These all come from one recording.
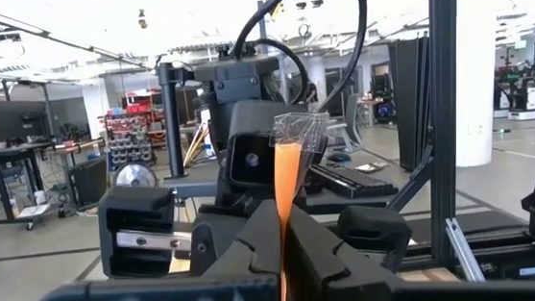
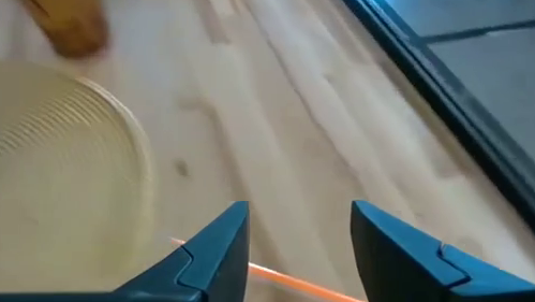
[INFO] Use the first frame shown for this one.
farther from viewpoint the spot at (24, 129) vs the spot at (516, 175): spot at (24, 129)
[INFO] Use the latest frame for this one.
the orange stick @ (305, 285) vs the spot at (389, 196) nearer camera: orange stick @ (305, 285)
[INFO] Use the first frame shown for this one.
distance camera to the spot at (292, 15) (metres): 4.04
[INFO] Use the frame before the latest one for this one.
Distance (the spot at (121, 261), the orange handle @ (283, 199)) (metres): 0.14
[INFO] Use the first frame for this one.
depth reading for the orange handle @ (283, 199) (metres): 0.09
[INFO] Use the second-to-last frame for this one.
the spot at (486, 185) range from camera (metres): 3.02
